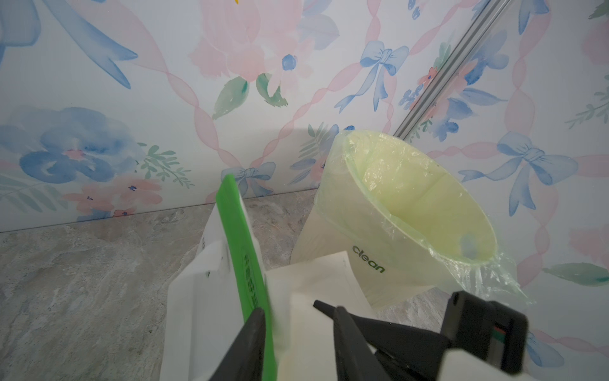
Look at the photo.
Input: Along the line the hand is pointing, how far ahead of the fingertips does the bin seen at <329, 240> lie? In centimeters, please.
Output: 20.9 cm.
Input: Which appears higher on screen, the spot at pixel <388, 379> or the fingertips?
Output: The fingertips.
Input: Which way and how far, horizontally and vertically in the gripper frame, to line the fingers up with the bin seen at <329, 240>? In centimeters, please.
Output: Right 4.6 cm; down 12.6 cm.
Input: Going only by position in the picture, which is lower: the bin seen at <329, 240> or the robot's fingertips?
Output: The robot's fingertips.
